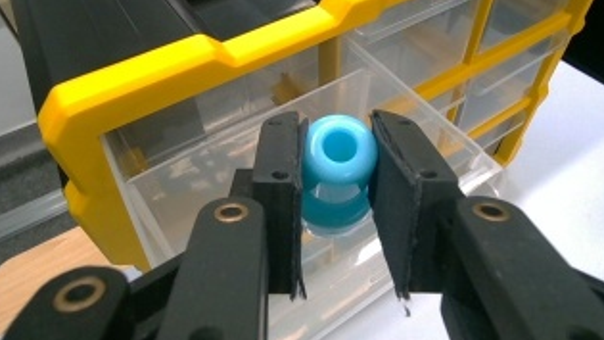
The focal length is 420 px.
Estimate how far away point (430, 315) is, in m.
0.39
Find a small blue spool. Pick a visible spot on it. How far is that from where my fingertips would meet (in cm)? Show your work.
Where the fingertips would meet: pixel (327, 150), depth ≈ 11.4 cm
Small blue spool: pixel (340, 143), depth ≈ 10.1 cm
Forward = object depth - fingertip depth = 10.1 - 11.4 = -1.3 cm
Right of the fingertips ≈ 0.2 cm
Down from the fingertips ≈ -0.3 cm
Total distance = √(forward² + right² + down²) = √((-1.3)² + 0.2² + (-0.3)²) = 1.3 cm
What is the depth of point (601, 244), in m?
0.43
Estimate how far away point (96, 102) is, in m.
0.15
